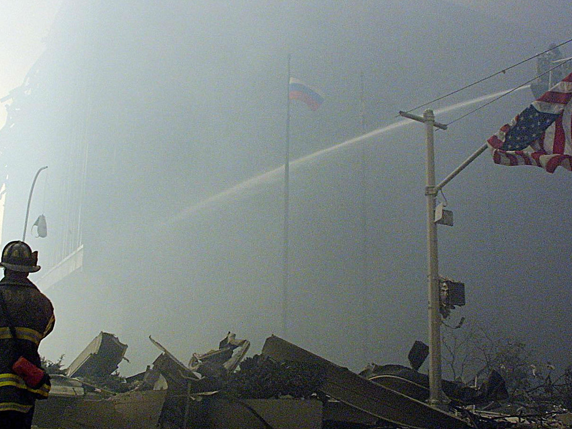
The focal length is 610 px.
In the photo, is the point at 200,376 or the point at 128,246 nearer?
the point at 200,376

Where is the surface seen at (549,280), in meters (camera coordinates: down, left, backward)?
(3.05, -12.08, -28.72)

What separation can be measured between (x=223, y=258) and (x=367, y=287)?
7324mm

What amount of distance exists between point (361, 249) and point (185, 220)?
30.8 feet

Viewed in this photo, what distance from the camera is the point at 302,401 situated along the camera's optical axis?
9.48 meters

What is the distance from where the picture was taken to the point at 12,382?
175 inches

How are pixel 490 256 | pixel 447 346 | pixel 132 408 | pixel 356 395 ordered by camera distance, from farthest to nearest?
pixel 490 256 > pixel 447 346 > pixel 356 395 > pixel 132 408

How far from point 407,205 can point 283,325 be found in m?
9.79

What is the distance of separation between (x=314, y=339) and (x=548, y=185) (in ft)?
43.7

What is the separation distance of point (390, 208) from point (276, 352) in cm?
2077

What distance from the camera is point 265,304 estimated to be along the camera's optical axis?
1147 inches

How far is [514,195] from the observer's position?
29.6 meters

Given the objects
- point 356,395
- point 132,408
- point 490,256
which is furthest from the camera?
point 490,256

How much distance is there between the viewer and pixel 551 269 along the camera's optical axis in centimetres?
2879

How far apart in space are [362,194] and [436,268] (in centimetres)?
1813

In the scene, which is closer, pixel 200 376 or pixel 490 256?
pixel 200 376

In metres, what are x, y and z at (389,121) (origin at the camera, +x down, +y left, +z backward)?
(-4.67, -5.19, -31.24)

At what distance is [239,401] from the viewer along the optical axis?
9.70m

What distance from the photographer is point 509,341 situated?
25797mm

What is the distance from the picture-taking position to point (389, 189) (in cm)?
3056

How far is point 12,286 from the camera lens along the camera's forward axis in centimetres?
483

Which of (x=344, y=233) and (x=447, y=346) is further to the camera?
(x=344, y=233)

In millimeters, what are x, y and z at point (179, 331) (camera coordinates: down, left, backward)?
(5852, 5318, -30017)
